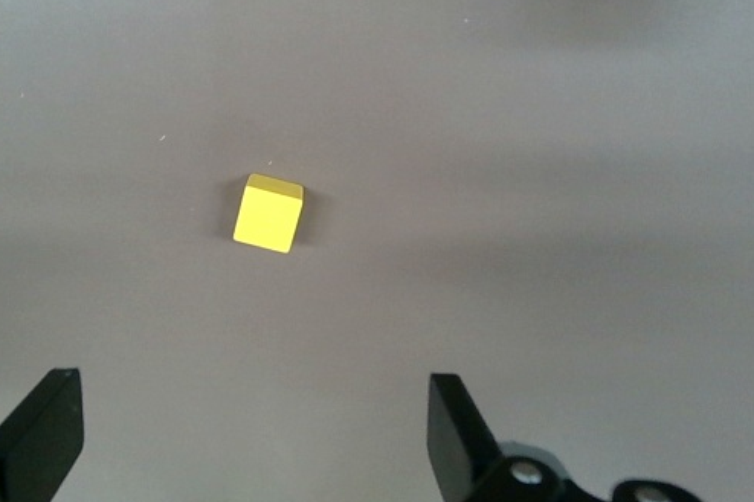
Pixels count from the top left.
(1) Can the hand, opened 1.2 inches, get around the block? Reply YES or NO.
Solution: NO.
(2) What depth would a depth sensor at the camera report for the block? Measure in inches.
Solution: 19.7
